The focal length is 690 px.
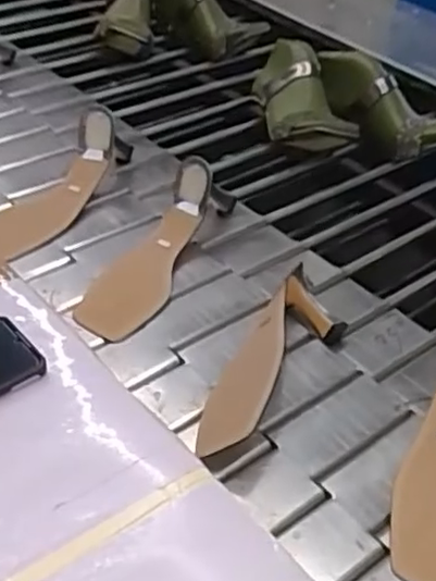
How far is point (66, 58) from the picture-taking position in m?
1.186

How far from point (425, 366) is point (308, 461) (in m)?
0.168

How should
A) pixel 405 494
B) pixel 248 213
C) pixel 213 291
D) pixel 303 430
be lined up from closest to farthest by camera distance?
1. pixel 405 494
2. pixel 303 430
3. pixel 213 291
4. pixel 248 213

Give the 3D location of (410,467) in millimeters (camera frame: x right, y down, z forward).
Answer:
(158, 145, 552)

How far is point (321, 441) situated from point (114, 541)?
0.209 metres

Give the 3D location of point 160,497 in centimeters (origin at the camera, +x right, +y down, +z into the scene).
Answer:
(-4.1, 14.7, 47.9)

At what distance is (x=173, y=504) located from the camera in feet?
1.564

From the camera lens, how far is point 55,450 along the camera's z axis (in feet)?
1.678

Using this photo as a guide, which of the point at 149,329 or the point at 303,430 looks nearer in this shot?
the point at 303,430

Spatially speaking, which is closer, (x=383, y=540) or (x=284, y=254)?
(x=383, y=540)

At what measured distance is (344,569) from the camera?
0.489m

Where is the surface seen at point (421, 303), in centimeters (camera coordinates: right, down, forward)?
(31.0, 2.1, 105.5)

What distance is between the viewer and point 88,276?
747mm

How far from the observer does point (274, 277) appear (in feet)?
2.438

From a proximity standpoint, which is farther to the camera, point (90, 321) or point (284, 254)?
point (284, 254)

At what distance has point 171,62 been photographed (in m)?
1.171

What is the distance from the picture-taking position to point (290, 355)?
661mm

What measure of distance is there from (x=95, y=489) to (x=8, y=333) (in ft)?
0.530

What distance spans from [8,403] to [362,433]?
296mm

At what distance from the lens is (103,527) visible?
1.497 ft

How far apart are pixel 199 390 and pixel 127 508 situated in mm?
168

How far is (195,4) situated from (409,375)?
2.477ft

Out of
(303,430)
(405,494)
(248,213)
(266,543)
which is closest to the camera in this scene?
(266,543)
